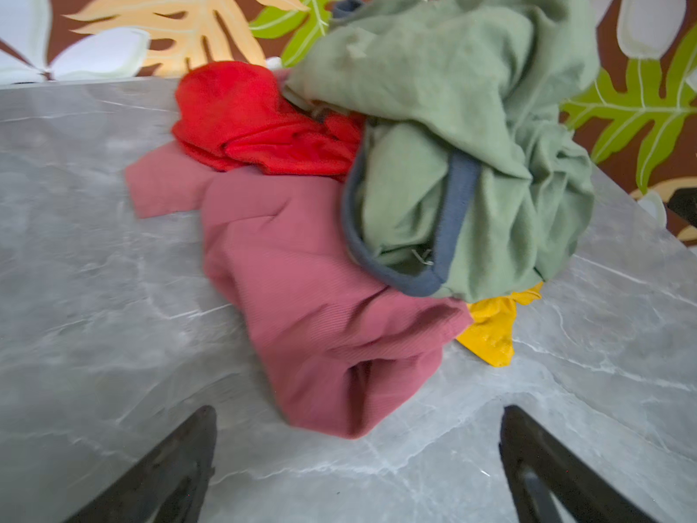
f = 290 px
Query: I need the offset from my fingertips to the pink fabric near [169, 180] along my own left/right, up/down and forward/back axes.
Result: You'd move 16.9 centimetres to the left, 2.8 centimetres up and 21.0 centimetres forward.
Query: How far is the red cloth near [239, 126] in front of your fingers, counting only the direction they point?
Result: 21.8 centimetres or so.
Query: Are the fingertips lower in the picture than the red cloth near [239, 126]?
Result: Yes.
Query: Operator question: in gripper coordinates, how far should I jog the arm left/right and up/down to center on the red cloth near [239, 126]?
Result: In the end effector's frame, pointing the fingers straight at the red cloth near [239, 126] calls for a shift of 10.0 centimetres to the left and 7.0 centimetres up.
